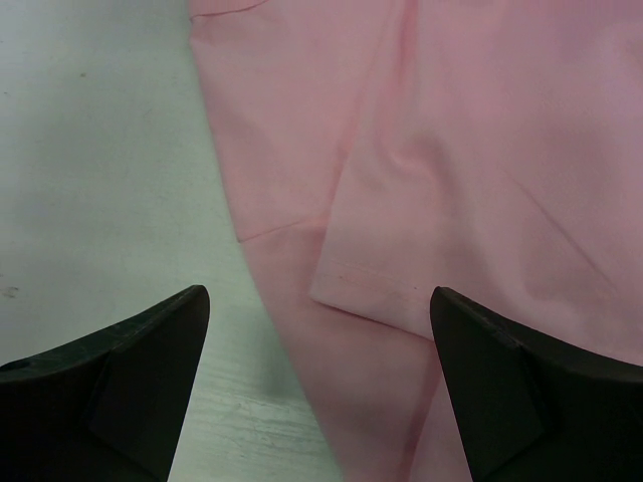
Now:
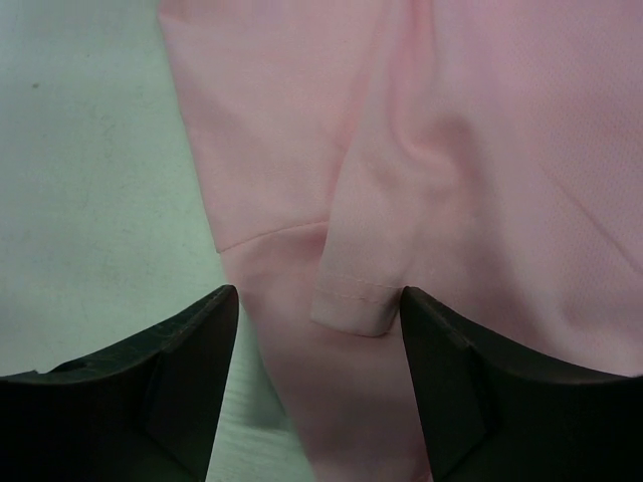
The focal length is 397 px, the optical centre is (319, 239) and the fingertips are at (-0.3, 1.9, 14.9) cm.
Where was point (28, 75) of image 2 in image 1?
[77, 66]
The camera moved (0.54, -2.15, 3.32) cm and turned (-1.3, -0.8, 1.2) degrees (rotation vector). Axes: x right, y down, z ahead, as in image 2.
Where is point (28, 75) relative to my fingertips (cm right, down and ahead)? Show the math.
In image 1: (77, 66)
Lens distortion: small
Without the rotation = (77, 66) rotated by (1.3, 0.8, -1.2) degrees = (79, 62)
Disparity in x = 79 − 28 = 51 px
Pixels from centre = 79 − 319 = -240 px
Depth = (focal length × move right − pixels from centre × move ahead) / disparity = (397 × 0.54 − (-240) × 3.32) / 51 = (214.38 − (-796.8)) / 51 = 1011.18 / 51 = 19.8 cm
Right of the camera ≈ -14.7 cm
Down from the camera ≈ -8.3 cm
Offset = (right, down, depth) − fingertips = (-14.7, -8.3, 19.8) − (-0.3, 1.9, 14.9) = (-14.4, -10.2, 4.9) cm
Between the fingers? no
